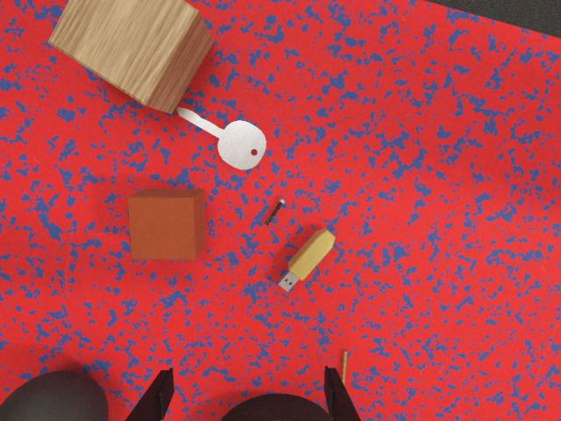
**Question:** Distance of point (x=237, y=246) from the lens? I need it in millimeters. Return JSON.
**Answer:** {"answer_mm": 220}

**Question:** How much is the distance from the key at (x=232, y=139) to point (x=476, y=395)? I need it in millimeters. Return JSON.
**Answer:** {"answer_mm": 249}

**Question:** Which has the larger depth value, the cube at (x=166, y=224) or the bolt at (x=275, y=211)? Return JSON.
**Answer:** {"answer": "bolt"}

